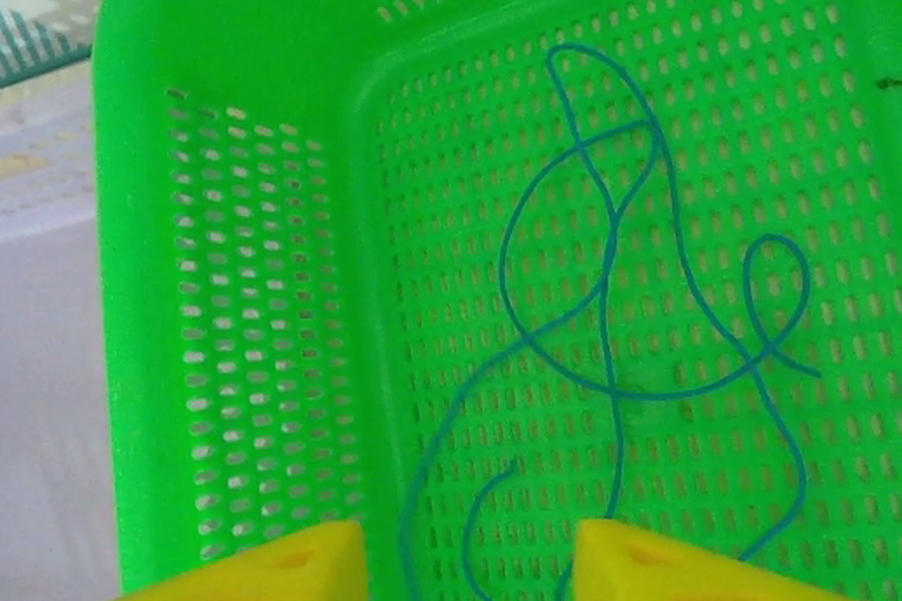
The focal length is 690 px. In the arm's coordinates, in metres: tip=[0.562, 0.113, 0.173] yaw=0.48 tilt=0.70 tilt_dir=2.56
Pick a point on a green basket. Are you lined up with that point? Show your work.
Green basket: pixel (331, 114)
Going straight down, the gripper lands at: (632, 458)
Gap right in the image ≈ -0.109 m
Gap up in the image ≈ 0.133 m
Image right, in the arm's axes = (cos(yaw), sin(yaw)) = (cos(0.48), sin(0.48)) = (0.887, 0.462)
Image up, in the arm's axes = (-sin(yaw), cos(yaw)) = (-0.462, 0.887)
Move = gap right · image right + gap up · image up = -0.109 · (0.887, 0.462) + 0.133 · (-0.462, 0.887) = (-0.158, 0.068) m
Goal = tip + move = (0.562, 0.113) + (-0.158, 0.068) = (0.404, 0.181) m
Length of the move = √((-0.158)² + 0.068²) = 0.172 m
Lined up (within 0.02 m)? 0.172 ≥ 0.02, so no
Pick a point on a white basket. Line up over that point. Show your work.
White basket: pixel (9, 478)
Going straight down, the gripper lands at: (632, 458)
Gap right in the image ≈ -0.327 m
Gap up in the image ≈ -0.019 m
Image right, in the arm's axes = (cos(yaw), sin(yaw)) = (cos(0.48), sin(0.48)) = (0.887, 0.462)
Image up, in the arm's axes = (-sin(yaw), cos(yaw)) = (-0.462, 0.887)
Move = gap right · image right + gap up · image up = -0.327 · (0.887, 0.462) + (-0.019) · (-0.462, 0.887) = (-0.281, -0.168) m
Goal = tip + move = (0.562, 0.113) + (-0.281, -0.168) = (0.281, -0.055) m
Length of the move = √((-0.281)² + (-0.168)²) = 0.327 m
Lined up before the move (within 0.02 m)? 0.327 ≥ 0.02, so no
